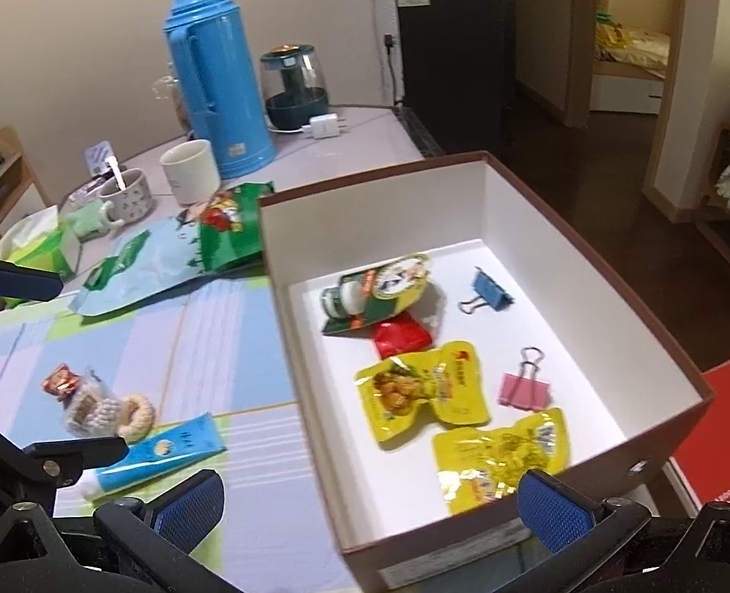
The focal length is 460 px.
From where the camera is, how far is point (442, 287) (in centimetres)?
48.7

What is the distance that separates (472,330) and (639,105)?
10.556ft

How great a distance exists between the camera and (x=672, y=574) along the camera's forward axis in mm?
49

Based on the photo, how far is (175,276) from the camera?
1.700 ft

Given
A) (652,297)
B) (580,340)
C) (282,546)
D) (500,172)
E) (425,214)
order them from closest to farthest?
(282,546) → (580,340) → (500,172) → (425,214) → (652,297)

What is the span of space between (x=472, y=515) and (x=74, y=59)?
151.8 centimetres

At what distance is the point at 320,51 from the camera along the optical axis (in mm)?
1226

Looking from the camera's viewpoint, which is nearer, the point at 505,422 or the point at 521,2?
the point at 505,422

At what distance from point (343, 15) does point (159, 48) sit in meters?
0.531

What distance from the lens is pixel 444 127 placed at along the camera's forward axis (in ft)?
3.658

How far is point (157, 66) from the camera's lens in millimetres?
1159

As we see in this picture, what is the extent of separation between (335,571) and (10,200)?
4.915ft

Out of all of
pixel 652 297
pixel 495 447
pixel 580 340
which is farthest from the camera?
pixel 652 297

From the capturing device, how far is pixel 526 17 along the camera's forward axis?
256.7 cm

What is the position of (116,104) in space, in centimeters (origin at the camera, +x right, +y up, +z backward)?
(-75.4, 61.8, -120.2)

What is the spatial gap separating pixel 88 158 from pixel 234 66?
0.423 meters

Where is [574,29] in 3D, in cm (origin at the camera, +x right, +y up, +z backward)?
(118.2, 159.1, -218.0)

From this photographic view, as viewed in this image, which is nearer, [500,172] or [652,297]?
[500,172]

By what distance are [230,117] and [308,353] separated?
1.491 ft

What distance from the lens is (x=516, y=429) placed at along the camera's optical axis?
344mm

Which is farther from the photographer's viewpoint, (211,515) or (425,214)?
(425,214)

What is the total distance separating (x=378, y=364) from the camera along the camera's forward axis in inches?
15.97

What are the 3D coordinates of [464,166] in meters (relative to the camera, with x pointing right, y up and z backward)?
(0.104, 0.139, -0.473)
